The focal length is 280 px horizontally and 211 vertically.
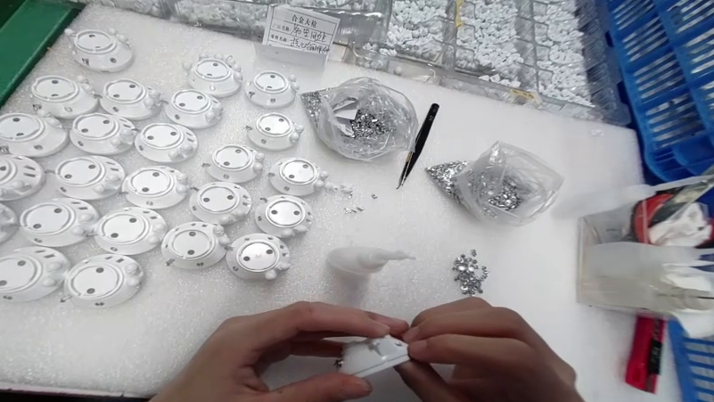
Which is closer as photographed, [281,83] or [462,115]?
[281,83]

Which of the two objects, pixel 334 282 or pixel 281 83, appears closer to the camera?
pixel 334 282

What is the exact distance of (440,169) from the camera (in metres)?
0.269

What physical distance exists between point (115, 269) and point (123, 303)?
0.033 metres

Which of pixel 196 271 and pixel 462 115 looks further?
pixel 462 115

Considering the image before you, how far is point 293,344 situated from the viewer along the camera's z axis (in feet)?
0.521

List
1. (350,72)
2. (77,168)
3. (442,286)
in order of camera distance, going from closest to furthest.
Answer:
(77,168)
(442,286)
(350,72)

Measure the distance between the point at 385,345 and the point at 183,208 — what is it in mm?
178

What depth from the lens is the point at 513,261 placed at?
0.855 ft

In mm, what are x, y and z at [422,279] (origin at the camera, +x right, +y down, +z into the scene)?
(50, 82, 227)

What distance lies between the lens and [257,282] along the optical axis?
19.0 centimetres

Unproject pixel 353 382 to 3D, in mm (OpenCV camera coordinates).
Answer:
(-1, 106, 117)

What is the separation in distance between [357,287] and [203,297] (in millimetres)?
110

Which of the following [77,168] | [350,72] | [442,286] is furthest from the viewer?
[350,72]

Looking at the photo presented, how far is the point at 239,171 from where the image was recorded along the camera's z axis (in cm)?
20.8

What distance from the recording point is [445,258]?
24.1 centimetres

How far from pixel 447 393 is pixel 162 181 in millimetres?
230

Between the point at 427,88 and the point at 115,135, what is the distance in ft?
0.949

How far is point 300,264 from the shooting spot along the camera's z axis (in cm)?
20.5

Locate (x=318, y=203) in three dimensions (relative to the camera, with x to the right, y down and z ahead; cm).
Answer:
(-3.2, 0.3, 22.9)

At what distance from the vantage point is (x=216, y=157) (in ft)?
0.662

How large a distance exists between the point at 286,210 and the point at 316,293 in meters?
0.084

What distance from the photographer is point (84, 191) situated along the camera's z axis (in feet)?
0.551
